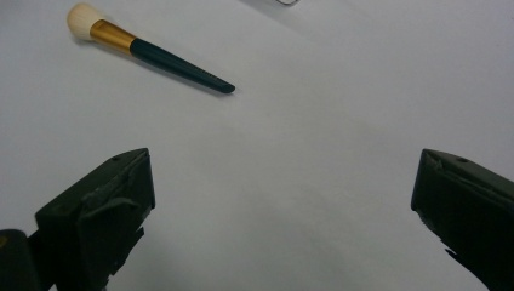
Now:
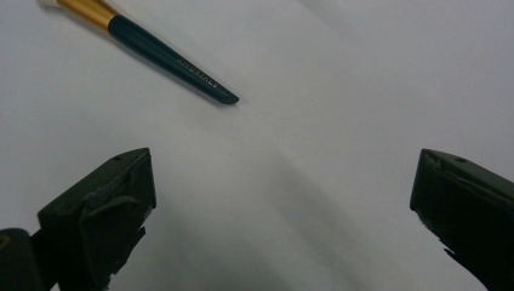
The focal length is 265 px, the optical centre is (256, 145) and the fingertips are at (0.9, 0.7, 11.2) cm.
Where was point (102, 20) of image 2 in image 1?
[124, 43]
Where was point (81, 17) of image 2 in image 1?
[108, 43]
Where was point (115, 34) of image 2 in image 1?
[135, 51]
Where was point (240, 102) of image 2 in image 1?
[236, 91]
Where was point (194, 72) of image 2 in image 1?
[198, 71]
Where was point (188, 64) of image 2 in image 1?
[193, 66]
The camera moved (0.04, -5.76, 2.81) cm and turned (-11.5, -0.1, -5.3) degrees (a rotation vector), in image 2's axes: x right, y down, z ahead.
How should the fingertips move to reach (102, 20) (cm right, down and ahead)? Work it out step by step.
Match in image 1: (124, 43)
Lens distortion: small
Corrected for the turn = (124, 43) rotated by (11.5, 0.1, 5.3) degrees = (124, -38)
Parallax in y = -38 − 20 = -58 px
Pixels from centre = -38 − 145 = -183 px
Depth = (focal length × move down − pixels from centre × move ahead) ÷ parallax = (265 × (-5.76) − (-183) × 2.81) ÷ (-58) = (-1526.4 − (-514.23)) ÷ (-58) = -1012.17 ÷ (-58) = 17.5 cm
Right of the camera ≈ -10.3 cm
Down from the camera ≈ -8.4 cm
Offset = (right, down, depth) − fingertips = (-10.3, -8.4, 17.5) − (0.9, 0.7, 11.2) = (-11.2, -9.1, 6.3) cm
Is that point where the fingertips would close? no
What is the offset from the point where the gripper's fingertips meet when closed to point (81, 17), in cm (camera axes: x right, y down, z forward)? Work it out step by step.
Match in image 1: (108, 43)
Lens distortion: small
Corrected for the turn = (108, 43) rotated by (11.5, 0.1, 5.3) degrees = (106, -39)
Parallax in y = -39 − 17 = -56 px
Pixels from centre = -39 − 145 = -184 px
Depth = (focal length × move down − pixels from centre × move ahead) ÷ parallax = (265 × (-5.76) − (-184) × 2.81) ÷ (-56) = (-1526.4 − (-517.04)) ÷ (-56) = -1009.36 ÷ (-56) = 18.0 cm
Right of the camera ≈ -12.0 cm
Down from the camera ≈ -8.8 cm
Offset = (right, down, depth) − fingertips = (-12.0, -8.8, 18.0) − (0.9, 0.7, 11.2) = (-12.9, -9.5, 6.8) cm
Is that point where the fingertips would close? no
